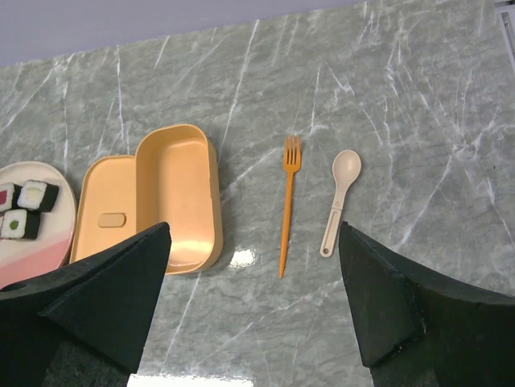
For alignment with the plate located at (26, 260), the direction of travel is left.
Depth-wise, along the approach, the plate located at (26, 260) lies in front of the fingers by 126 millimetres.
